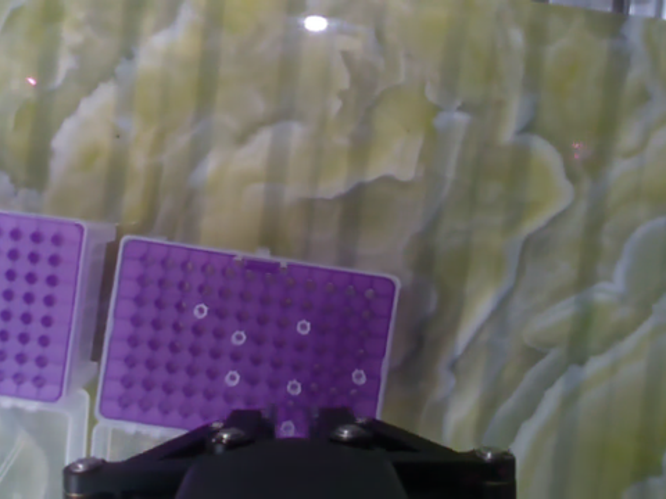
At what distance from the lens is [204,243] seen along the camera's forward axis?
312mm

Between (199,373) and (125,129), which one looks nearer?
(199,373)

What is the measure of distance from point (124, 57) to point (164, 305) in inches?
5.15

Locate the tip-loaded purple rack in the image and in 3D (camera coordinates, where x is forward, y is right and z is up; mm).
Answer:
(249, 358), at (267, -36, -47)

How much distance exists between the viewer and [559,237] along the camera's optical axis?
31.7 cm

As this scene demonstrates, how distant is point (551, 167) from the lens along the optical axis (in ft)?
1.03

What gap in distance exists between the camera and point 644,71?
1.036ft

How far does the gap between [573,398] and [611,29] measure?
183 mm

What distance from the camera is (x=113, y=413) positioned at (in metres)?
0.27

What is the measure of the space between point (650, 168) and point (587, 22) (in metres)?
0.08

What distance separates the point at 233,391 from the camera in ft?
0.88

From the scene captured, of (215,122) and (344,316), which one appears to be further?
(215,122)

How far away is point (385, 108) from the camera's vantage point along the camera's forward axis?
312 millimetres

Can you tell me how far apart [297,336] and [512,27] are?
185 mm

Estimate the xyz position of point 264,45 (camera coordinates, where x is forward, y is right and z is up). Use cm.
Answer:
(30.9, -3.4, 10.1)

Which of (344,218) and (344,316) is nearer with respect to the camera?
(344,316)

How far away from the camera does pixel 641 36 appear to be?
1.034 ft

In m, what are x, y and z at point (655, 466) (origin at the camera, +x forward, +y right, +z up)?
(0.323, 0.160, -0.108)
